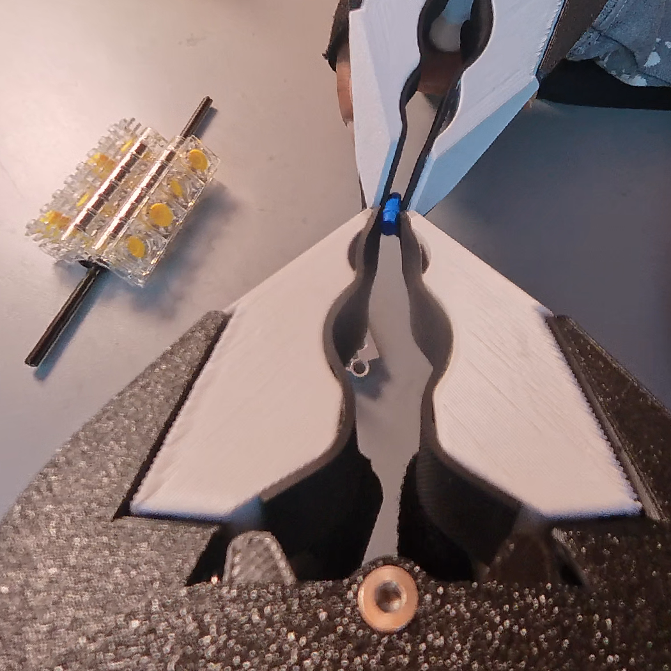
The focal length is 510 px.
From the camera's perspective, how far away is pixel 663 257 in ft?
0.80

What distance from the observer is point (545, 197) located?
25.6 cm

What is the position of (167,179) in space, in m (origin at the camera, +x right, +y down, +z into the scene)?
(-0.069, -0.068, 0.220)

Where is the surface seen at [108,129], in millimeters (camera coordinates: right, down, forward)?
(-100, -95, 235)

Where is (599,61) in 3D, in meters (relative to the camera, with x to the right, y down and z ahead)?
(0.158, -0.166, 0.273)

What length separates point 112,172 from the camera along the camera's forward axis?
22.5cm

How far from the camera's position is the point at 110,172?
22.5cm

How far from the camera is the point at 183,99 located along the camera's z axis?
0.27m

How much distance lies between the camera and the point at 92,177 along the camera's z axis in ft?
0.72

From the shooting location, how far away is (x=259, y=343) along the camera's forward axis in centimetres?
9.3

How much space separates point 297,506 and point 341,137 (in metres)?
0.23

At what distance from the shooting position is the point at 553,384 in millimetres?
80

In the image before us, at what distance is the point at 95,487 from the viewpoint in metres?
0.07
